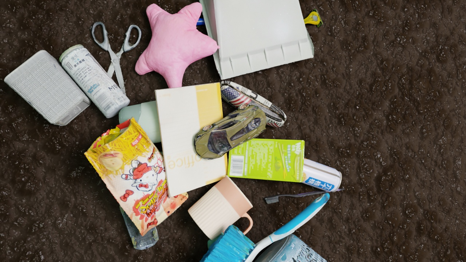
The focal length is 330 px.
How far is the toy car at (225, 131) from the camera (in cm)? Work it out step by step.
Opposite edges: (195, 151), (264, 112)
Actual size ~ 15.7 cm
Apparent size = sqrt((264 - 195)**2 + (151 - 112)**2) = 79 px
Depth = focal length * actual size / apparent size = 330 * 15.7 / 79 = 65.6 cm
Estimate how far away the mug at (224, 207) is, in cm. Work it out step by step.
Opposite edges: (208, 190), (245, 234)
Actual size ~ 11.7 cm
Apparent size = sqrt((245 - 208)**2 + (234 - 190)**2) = 57 px
Depth = focal length * actual size / apparent size = 330 * 11.7 / 57 = 67.7 cm
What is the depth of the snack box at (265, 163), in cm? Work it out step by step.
Opposite edges: (228, 157), (303, 161)
Actual size ~ 15.7 cm
Apparent size = sqrt((303 - 228)**2 + (161 - 157)**2) = 75 px
Depth = focal length * actual size / apparent size = 330 * 15.7 / 75 = 69.1 cm
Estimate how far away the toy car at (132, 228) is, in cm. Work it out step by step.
Opposite edges: (121, 206), (136, 249)
Actual size ~ 9.1 cm
Apparent size = sqrt((136 - 121)**2 + (249 - 206)**2) = 46 px
Depth = focal length * actual size / apparent size = 330 * 9.1 / 46 = 65.3 cm
